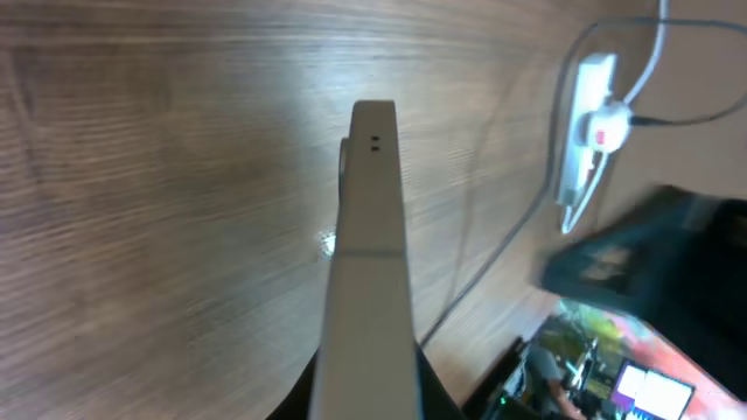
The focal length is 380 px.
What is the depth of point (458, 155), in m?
0.29
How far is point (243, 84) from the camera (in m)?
0.14
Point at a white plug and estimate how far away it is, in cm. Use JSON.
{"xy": [608, 121], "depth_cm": 44.0}
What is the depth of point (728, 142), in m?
0.69
